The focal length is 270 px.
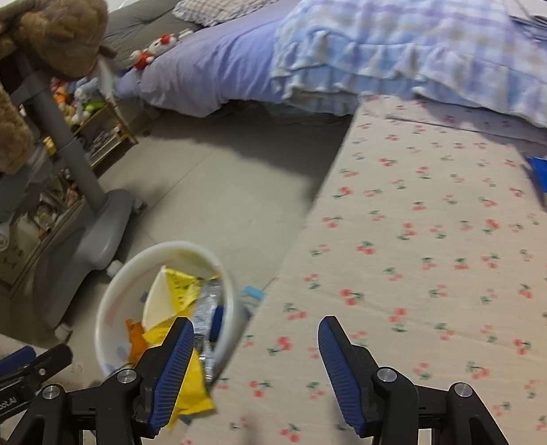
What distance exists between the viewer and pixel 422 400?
62 millimetres

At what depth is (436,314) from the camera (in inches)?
6.60

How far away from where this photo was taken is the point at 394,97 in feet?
1.078

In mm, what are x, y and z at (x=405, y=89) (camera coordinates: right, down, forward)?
(182, -188, 318)

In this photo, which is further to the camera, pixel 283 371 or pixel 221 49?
pixel 221 49

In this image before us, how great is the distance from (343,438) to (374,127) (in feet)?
1.077

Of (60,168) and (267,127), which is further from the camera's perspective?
(267,127)

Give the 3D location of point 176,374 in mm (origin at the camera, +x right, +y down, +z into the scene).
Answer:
(-34, 53, 81)

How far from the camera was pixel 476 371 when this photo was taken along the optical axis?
13.0 cm

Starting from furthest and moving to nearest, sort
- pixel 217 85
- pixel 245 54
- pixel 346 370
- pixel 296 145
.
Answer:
pixel 296 145 > pixel 217 85 > pixel 245 54 > pixel 346 370

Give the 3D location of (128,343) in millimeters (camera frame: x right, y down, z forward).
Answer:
(-186, 152, 292)

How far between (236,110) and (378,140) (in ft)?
3.237

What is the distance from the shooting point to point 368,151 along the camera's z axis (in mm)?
292

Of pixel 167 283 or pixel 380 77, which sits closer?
pixel 167 283

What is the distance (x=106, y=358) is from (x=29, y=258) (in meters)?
1.506

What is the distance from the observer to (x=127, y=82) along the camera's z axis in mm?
1146

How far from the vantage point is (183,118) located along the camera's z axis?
140.6cm

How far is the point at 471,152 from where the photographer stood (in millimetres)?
246

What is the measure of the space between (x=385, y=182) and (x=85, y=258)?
2.881 ft

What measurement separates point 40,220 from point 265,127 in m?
1.347

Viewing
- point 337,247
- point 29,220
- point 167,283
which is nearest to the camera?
point 337,247

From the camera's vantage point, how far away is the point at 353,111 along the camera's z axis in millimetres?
513

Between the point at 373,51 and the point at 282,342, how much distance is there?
38.9cm
